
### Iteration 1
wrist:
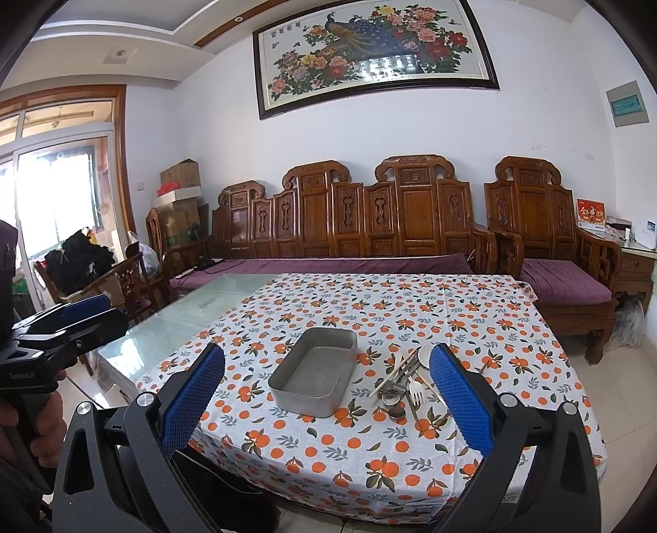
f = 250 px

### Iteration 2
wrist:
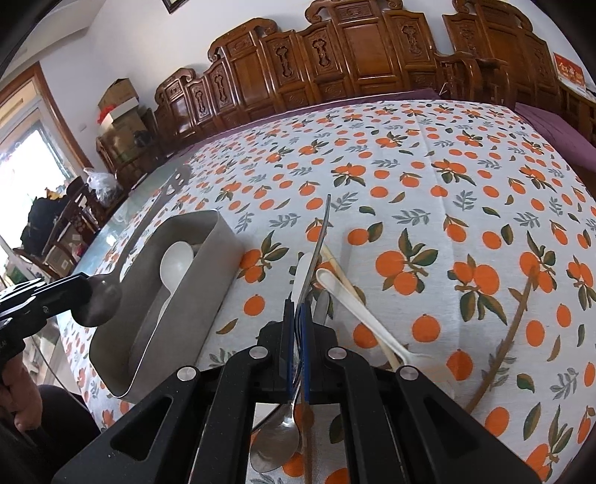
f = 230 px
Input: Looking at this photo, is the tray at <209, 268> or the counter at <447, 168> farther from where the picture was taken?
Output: I'd go with the counter.
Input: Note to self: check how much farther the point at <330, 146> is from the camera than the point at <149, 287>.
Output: 4.4 inches more distance.
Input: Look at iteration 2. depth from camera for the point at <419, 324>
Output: I'd say 5.5 inches.
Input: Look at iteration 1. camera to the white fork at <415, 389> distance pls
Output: Close to 16.3 inches.
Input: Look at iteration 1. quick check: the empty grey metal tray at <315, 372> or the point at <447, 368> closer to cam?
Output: the point at <447, 368>
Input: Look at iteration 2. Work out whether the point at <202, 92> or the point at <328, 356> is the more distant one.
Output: The point at <202, 92> lies farther out.
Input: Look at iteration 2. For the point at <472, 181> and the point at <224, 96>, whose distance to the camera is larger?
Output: The point at <224, 96> is further.
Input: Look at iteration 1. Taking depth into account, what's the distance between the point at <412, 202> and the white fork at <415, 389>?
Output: Estimated: 53.1 inches.
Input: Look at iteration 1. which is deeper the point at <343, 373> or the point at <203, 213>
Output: The point at <203, 213> is further away.
